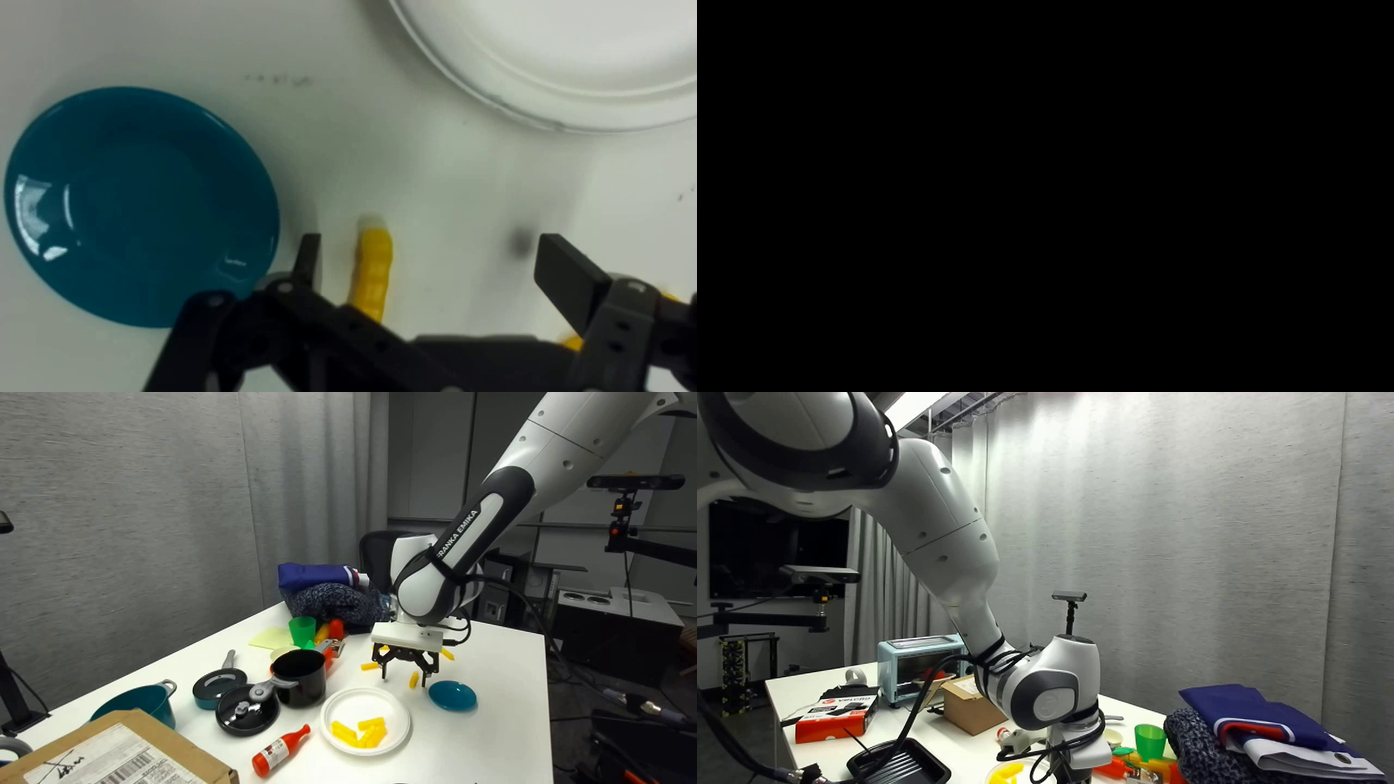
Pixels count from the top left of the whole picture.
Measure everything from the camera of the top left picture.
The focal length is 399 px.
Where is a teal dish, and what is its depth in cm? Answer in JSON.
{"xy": [141, 206], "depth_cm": 15.5}
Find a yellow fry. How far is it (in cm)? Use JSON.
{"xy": [375, 261], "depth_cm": 16.1}
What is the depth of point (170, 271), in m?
0.16
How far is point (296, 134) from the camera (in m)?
0.15
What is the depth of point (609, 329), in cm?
9.0
